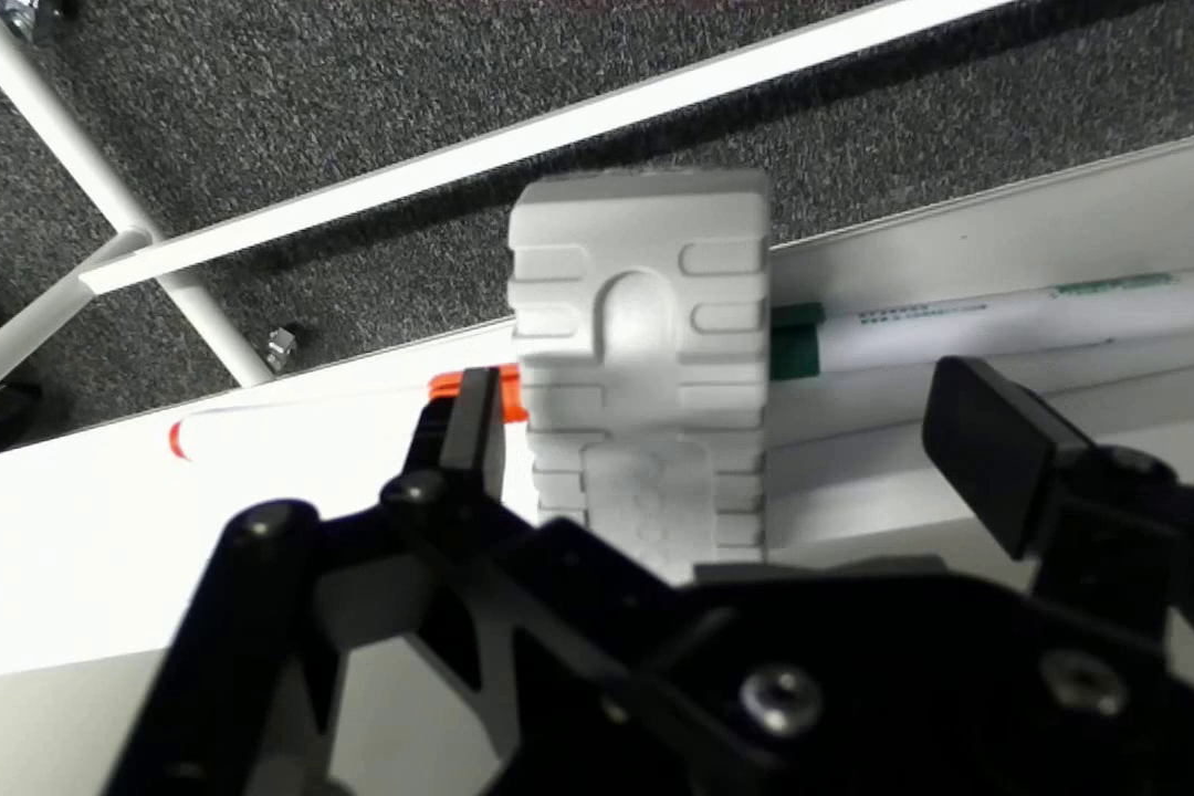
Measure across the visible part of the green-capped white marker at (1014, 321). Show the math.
True span ≈ 1.6 cm
Edges: (1011, 294), (1018, 352)
Span in pixels = √((1018 - 1011)² + (352 - 294)²) = 58 px
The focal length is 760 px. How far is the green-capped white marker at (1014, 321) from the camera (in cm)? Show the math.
Distance = focal length × true span / span in pixels = 760 × 1.6 / 58 = 21.0 cm
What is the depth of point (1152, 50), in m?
0.77
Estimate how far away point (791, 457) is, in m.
0.23
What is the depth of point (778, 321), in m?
0.21
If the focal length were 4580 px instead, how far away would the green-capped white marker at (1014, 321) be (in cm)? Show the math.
Distance = focal length × true span / span in pixels = 4580 × 1.6 / 58 = 126.3 cm
